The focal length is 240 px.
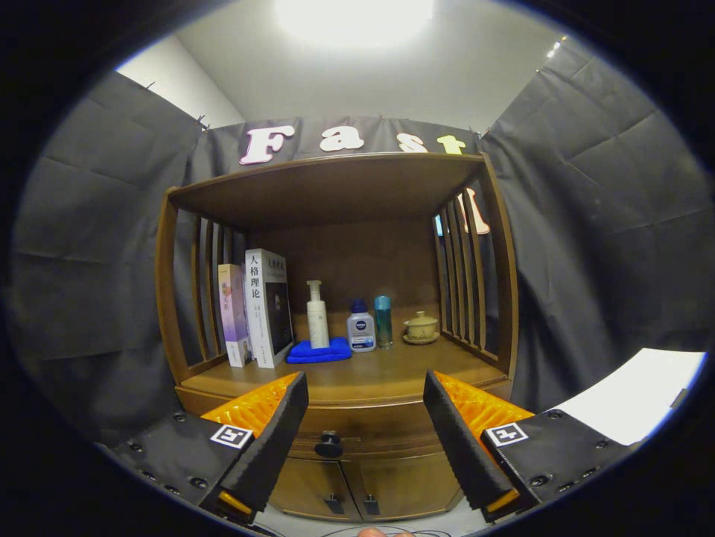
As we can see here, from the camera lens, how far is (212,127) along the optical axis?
126.3 cm

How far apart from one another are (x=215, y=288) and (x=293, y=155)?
1.05m

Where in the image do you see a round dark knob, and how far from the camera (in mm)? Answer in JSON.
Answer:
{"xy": [328, 444], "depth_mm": 237}

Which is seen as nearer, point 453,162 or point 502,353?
point 502,353

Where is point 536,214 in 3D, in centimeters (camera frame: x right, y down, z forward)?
(87.3, -31.8, 93.7)

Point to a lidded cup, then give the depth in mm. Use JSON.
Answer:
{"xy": [421, 328], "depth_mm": 522}

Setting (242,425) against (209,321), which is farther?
(209,321)

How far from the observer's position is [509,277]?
0.939 feet

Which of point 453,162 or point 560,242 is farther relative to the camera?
point 560,242

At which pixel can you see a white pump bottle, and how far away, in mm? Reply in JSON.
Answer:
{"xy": [317, 316], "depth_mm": 531}

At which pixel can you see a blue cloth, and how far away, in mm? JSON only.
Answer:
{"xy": [310, 355], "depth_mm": 462}

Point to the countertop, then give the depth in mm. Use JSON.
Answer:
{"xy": [371, 373], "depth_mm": 385}

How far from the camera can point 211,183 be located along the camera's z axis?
1.076ft

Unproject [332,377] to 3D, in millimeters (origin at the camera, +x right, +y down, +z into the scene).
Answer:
(-45, 212, 376)

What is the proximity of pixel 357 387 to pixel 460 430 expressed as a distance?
0.963 ft

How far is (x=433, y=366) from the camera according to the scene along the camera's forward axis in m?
0.38

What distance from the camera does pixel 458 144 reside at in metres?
1.37

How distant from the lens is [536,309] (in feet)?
2.72

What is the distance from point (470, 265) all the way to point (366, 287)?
291 millimetres

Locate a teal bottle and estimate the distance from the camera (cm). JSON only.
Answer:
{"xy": [384, 321], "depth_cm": 53.7}

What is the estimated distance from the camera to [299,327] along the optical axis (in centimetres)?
62.2

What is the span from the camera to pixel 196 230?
0.42 meters

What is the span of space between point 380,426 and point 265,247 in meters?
0.58
